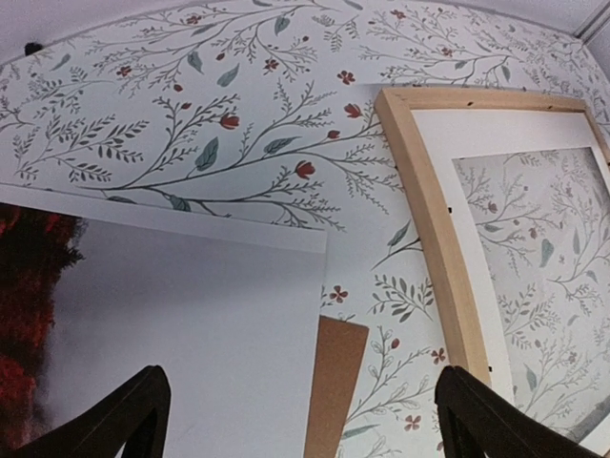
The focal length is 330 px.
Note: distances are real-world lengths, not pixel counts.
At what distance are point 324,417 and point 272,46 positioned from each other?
1.048ft

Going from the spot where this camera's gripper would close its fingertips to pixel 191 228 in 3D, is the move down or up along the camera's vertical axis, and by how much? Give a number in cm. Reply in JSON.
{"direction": "up", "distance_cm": 4.9}

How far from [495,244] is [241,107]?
0.815 ft

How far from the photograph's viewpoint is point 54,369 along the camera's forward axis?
176mm

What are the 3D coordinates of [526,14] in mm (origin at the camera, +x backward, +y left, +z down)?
(-395, -396, -369)

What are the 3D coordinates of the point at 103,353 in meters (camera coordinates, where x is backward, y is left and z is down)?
(-0.187, 0.140, 0.091)

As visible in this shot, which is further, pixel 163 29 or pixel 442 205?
pixel 163 29

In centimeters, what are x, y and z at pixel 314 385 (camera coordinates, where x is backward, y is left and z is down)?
(-20.1, -0.8, 10.8)

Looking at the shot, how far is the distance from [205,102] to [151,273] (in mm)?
147

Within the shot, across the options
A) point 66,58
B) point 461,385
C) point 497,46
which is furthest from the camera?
point 497,46

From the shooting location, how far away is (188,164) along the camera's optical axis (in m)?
0.236

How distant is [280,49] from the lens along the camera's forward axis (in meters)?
0.282

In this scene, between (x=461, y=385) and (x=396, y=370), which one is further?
(x=396, y=370)

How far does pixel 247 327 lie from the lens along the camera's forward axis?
20.7 cm

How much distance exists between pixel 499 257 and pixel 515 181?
0.085 meters

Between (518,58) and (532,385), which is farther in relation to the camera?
(518,58)

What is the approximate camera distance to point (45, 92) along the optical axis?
24.1 cm

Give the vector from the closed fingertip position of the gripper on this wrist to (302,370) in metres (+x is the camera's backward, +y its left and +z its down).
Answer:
(-0.109, 0.000, 0.046)

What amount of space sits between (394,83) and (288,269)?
0.205m

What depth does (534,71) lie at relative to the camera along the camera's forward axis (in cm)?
34.1

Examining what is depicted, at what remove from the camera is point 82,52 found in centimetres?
25.9

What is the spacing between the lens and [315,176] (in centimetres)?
24.6

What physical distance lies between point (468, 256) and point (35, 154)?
14.97 inches

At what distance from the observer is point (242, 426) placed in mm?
187

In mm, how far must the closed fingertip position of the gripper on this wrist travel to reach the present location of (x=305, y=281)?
128

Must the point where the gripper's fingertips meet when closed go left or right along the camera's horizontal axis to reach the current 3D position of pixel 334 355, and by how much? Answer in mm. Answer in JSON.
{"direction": "right", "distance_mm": 21}

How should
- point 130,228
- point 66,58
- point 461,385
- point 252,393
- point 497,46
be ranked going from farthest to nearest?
point 497,46
point 66,58
point 130,228
point 252,393
point 461,385
